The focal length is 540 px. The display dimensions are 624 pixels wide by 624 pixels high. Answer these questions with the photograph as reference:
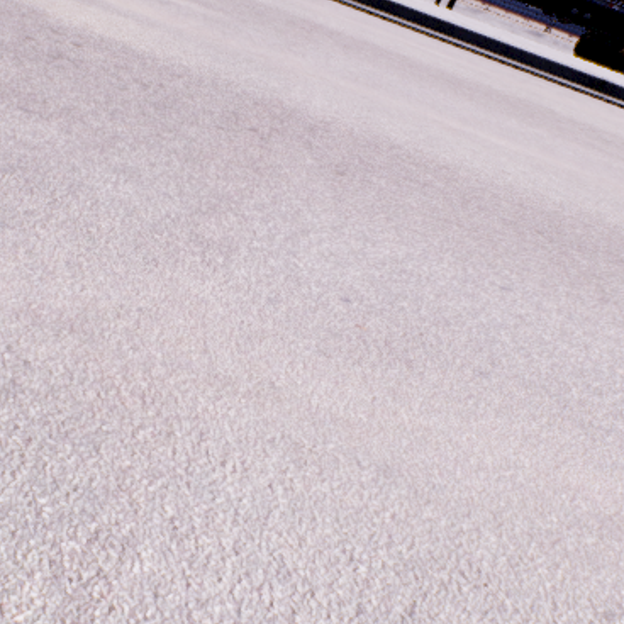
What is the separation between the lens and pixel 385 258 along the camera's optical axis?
8.13 ft

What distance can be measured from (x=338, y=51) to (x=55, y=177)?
15.0ft

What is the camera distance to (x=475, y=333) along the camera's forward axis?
2280 mm

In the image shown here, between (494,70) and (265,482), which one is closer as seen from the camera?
(265,482)

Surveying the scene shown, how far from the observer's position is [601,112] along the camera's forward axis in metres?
8.58

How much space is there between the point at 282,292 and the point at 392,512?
2.73 ft

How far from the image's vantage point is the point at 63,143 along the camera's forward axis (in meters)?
2.18

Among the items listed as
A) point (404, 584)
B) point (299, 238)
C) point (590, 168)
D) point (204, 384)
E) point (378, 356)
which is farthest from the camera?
point (590, 168)

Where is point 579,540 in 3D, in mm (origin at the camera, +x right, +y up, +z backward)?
(698, -601, -1654)

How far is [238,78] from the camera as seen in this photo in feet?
12.3

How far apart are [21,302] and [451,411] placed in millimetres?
1363

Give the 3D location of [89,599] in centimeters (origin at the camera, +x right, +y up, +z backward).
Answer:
(-42, -53, -100)

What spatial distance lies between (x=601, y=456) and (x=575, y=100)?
8.27 meters

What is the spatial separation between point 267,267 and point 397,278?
0.61 m

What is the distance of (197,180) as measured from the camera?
2375 mm

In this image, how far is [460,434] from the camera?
5.85 feet

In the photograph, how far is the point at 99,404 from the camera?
4.30ft

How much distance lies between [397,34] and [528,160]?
14.9 ft

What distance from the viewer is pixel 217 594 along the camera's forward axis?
1.12 metres

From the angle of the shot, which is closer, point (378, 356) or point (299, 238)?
point (378, 356)

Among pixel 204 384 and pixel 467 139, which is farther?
pixel 467 139

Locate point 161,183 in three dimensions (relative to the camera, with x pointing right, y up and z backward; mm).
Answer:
(-652, 558, -2234)

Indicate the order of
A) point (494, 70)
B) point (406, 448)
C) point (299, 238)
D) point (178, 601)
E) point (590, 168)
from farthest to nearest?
1. point (494, 70)
2. point (590, 168)
3. point (299, 238)
4. point (406, 448)
5. point (178, 601)
